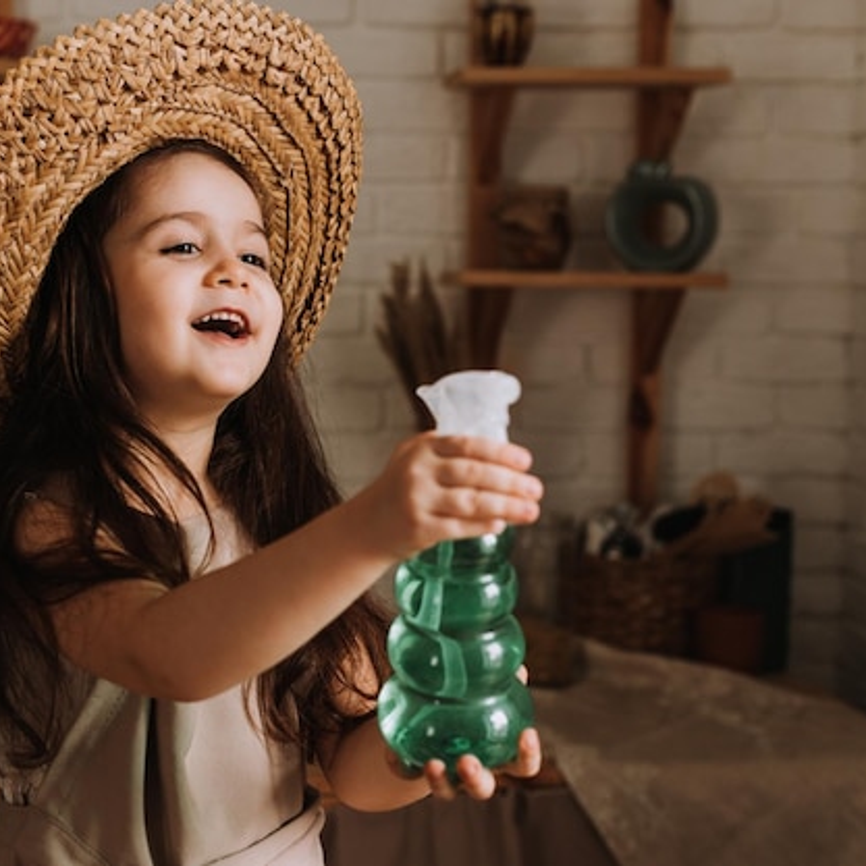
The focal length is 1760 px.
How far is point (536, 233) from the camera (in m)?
2.533
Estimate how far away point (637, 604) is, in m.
2.576
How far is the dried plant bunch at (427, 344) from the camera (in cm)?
253.3
